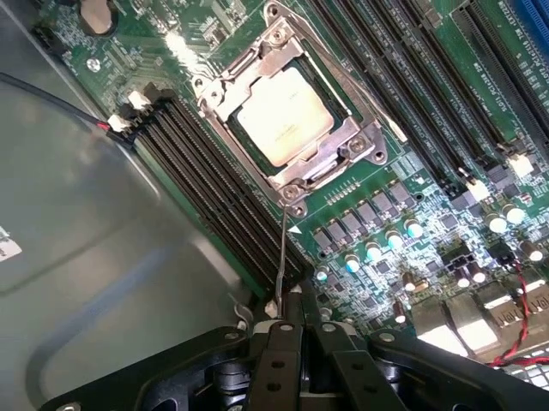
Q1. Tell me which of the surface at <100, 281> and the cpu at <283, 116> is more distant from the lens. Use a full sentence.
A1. Checking the surface at <100, 281> against the cpu at <283, 116>, the farther from the camera turns out to be the cpu at <283, 116>.

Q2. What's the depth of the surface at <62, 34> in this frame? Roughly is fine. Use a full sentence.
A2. Along the camera's viewing axis, the surface at <62, 34> is 0.20 metres out.

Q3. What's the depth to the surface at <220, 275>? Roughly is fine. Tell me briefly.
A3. The surface at <220, 275> sits 0.23 metres from the camera.

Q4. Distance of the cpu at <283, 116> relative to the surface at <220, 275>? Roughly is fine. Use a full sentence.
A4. The distance from the surface at <220, 275> to the cpu at <283, 116> is 0.11 metres.

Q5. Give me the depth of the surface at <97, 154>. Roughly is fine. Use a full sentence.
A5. Looking through the camera, the surface at <97, 154> is about 0.19 metres away.

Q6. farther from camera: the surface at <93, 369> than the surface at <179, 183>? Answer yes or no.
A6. no

